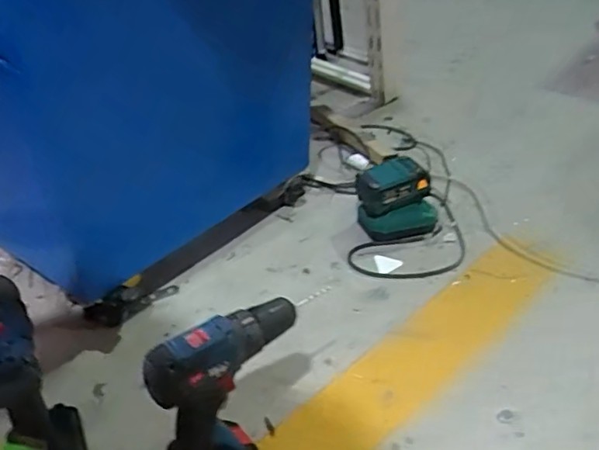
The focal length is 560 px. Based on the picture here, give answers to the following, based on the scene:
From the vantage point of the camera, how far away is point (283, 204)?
1.089 meters

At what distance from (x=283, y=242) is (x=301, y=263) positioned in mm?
78

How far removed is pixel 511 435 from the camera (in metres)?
0.676

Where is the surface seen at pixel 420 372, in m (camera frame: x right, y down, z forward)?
(0.160, 0.196, 0.744)

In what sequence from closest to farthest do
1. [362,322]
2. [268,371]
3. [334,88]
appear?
[268,371], [362,322], [334,88]

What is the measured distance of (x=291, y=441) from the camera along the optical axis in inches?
26.01

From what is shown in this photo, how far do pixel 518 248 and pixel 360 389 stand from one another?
42.8 cm

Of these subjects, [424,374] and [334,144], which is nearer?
[424,374]

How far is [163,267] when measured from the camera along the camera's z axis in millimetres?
930

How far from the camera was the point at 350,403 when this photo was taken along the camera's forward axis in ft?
2.334

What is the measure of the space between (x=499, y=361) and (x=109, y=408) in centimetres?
51.5

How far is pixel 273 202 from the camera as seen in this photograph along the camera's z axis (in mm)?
1029

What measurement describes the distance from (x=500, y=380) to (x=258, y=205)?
0.516 meters

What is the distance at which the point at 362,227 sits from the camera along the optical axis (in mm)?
1013

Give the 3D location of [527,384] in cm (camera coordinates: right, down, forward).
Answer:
(29.9, 20.9, 73.6)

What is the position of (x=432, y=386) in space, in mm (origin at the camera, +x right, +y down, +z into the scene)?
(174, 211, 732)

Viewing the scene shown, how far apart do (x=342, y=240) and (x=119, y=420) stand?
47.9 centimetres

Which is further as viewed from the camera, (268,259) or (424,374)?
(268,259)

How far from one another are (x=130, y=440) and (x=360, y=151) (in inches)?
31.35

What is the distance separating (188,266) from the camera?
93.7 cm

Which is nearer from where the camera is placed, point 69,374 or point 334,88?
point 69,374

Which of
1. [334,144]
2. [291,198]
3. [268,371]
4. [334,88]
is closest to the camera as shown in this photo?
[268,371]

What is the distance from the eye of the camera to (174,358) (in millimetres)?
482
